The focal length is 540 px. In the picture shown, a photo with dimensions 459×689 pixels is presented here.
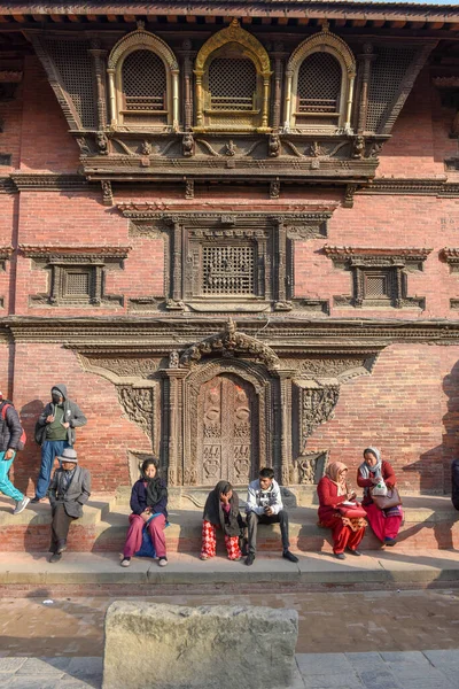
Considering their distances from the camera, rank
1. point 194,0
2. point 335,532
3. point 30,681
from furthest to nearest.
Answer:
point 194,0
point 335,532
point 30,681

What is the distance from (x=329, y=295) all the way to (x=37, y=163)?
5843mm

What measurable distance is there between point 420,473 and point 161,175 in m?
6.92

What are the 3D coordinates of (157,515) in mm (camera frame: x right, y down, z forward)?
(-947, 2250, 7148)

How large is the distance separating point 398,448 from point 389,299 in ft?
8.79

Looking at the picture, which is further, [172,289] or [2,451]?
[172,289]

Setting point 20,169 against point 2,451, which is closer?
point 2,451

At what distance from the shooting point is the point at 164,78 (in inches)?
376

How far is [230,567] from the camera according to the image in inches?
269

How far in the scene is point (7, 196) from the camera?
9.97 meters

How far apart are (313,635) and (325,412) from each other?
458 centimetres

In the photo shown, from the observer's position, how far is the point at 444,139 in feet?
33.7

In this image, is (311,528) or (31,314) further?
(31,314)

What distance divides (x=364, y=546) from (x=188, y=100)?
775 cm

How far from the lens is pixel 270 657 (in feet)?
12.9

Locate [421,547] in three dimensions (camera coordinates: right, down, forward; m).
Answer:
(2.71, 2.86, 7.64)

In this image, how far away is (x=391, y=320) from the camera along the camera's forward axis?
31.4 feet

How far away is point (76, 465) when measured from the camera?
762 cm

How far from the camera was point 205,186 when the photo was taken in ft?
32.3

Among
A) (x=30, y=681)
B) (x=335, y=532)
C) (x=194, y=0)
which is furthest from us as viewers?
(x=194, y=0)

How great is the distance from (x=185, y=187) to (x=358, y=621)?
7401 mm

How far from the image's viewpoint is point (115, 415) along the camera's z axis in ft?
31.0

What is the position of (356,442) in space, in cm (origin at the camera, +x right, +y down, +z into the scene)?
(221, 171, 942)
